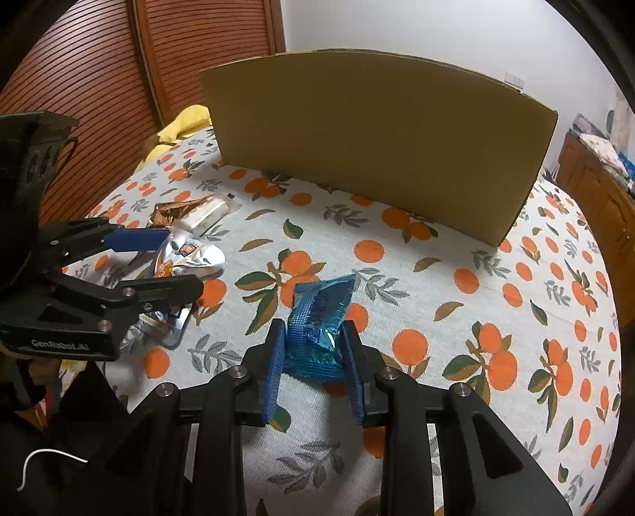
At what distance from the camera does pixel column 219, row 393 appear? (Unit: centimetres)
6.5
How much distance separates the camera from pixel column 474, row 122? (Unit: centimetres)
10.6
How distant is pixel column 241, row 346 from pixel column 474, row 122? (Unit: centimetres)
19.5
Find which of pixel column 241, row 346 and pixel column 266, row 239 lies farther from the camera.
pixel column 266, row 239
